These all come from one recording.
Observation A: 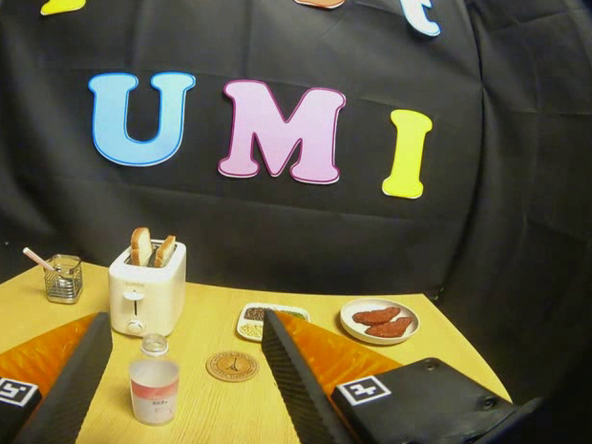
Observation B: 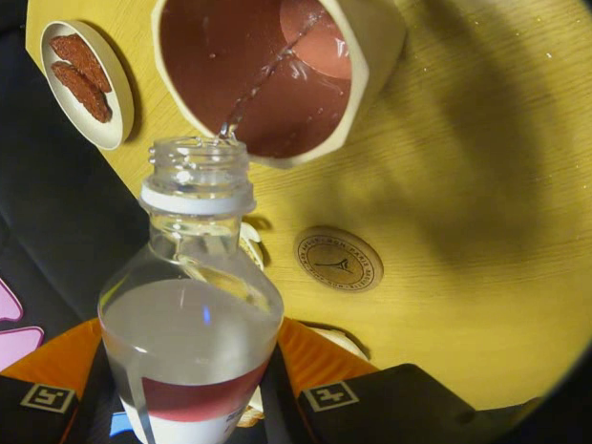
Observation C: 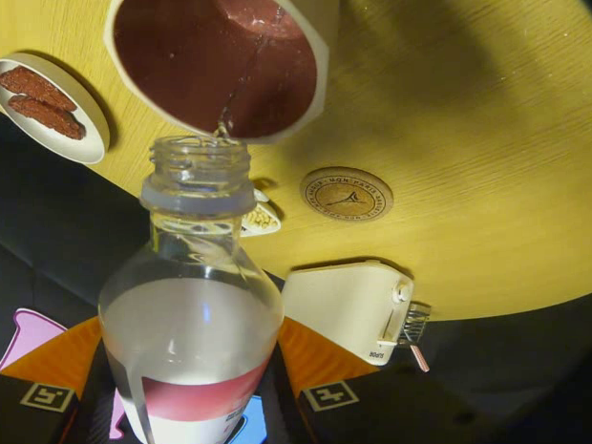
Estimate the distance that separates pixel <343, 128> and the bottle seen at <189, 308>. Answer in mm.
The actual distance between pixel <343, 128> and the bottle seen at <189, 308> is close to 216 mm.
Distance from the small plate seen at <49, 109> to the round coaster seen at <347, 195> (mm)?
From the round coaster seen at <347, 195> to the small plate seen at <49, 109> it is 387 mm.
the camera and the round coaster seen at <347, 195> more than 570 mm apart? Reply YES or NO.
NO
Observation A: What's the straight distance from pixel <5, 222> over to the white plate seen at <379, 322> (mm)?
The distance from pixel <5, 222> to the white plate seen at <379, 322> is 1119 mm.
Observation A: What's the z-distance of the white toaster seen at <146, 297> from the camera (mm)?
Measured from the camera, the white toaster seen at <146, 297> is 482 mm away.
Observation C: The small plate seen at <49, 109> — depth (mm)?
The camera is separated from the small plate seen at <49, 109> by 278 mm.
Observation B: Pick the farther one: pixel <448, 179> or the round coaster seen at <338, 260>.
As for pixel <448, 179> and the round coaster seen at <338, 260>, the farther away is the round coaster seen at <338, 260>.
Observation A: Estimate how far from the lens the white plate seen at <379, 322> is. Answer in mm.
In camera coordinates, the white plate seen at <379, 322> has a depth of 671 mm.
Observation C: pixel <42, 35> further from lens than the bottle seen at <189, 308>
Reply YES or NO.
YES
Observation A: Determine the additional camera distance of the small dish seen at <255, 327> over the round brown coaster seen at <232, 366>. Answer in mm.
The small dish seen at <255, 327> sits deeper in the scene than the round brown coaster seen at <232, 366>, by 131 mm.
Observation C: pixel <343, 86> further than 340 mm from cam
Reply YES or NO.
NO
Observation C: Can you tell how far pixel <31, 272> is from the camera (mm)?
The distance between the lens and pixel <31, 272> is 430 mm.
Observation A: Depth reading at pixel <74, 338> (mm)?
In camera coordinates, pixel <74, 338> has a depth of 99 mm.
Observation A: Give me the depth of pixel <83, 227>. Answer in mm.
Pixel <83, 227> lies at roughly 749 mm from the camera.
